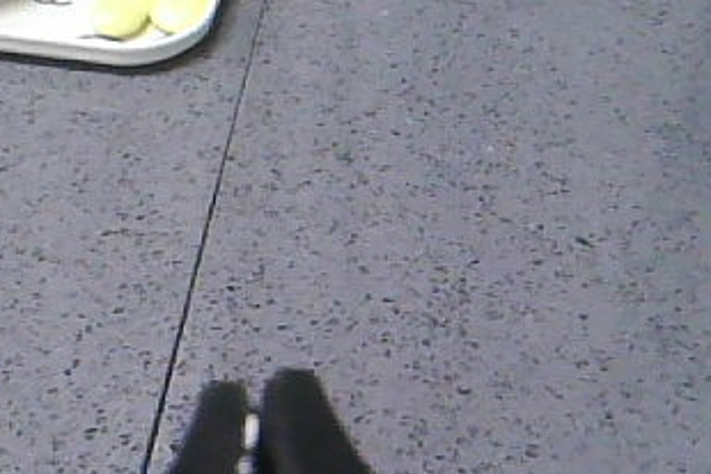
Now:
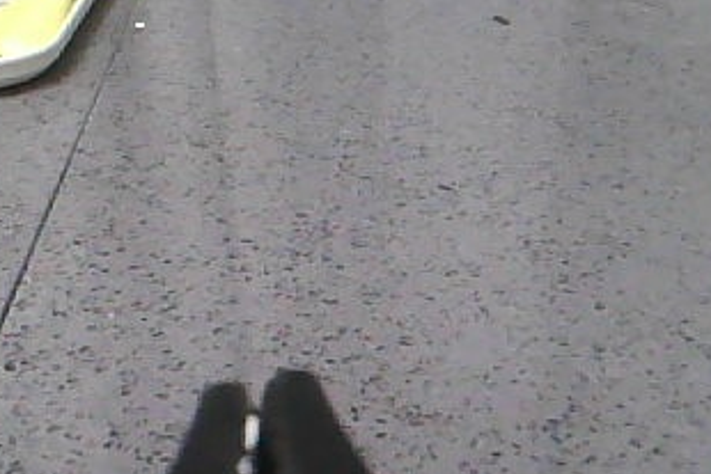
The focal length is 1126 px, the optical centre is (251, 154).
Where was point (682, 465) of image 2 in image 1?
out of view
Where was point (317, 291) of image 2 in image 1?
[452, 377]
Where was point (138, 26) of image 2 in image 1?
out of view
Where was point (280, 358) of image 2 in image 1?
[416, 463]
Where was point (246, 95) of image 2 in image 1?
[392, 86]
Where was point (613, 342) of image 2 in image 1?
out of view
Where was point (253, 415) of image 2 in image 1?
on the gripper
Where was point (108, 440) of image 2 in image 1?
out of view
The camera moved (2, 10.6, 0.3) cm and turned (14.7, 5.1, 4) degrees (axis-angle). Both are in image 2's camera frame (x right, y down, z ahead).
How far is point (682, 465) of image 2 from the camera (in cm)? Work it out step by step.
Match in image 1: out of view, so can't triangulate
Depth by eye ≈ 24.2 cm
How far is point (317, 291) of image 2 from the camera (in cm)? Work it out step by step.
Match in image 1: (452, 377)
Lens distortion: small
With the camera's turn undone = (452, 377) rotated by (-14.7, -5.1, -4) degrees = (389, 683)
Disparity in y = 683 - 291 = 392 px
Pixels from centre = 683 - 154 = 529 px
Depth = (focal length * move down - pixels from centre * move ahead) / disparity = (1126 * 10.6 - 529 * 0.3) / 392 = (11935.6 - 158.7) / 392 = 11776.9 / 392 = 30.0 cm
